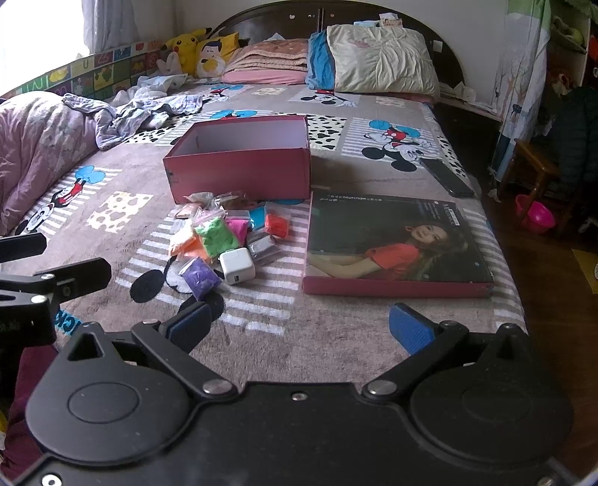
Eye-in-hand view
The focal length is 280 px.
Question: how wide would u say the white charger cube is
Round it.
Answer: About 4 centimeters.

Question: Say the depth of the white charger cube. Round it.
Answer: About 38 centimeters.

Question: What's the length of the vector from the white charger cube at (237, 264) to the pink box at (260, 156)? Round it.
Answer: About 20 centimeters.

